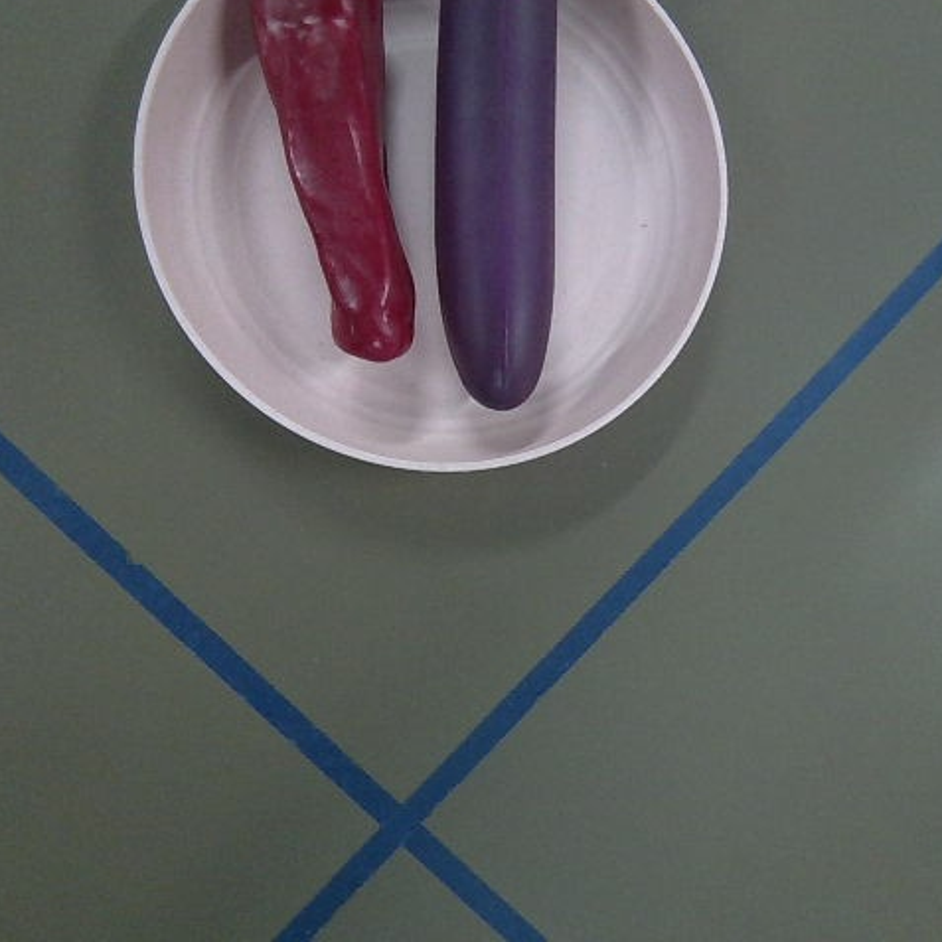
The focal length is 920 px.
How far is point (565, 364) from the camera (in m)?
0.334
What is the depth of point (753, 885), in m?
0.351
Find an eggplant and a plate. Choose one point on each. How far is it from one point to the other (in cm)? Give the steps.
Eggplant: at (498, 38), depth ~ 29.3 cm
Plate: at (644, 190), depth ~ 34.1 cm
Difference in the image plane ~ 6.0 cm
Depth difference = 34.1 - 29.3 = 4.8 cm
Straight-line distance = sqrt(difference in the image plane**2 + depth difference**2) = sqrt(6.0**2 + 4.8**2) = 7.7 cm
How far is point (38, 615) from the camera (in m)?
0.315
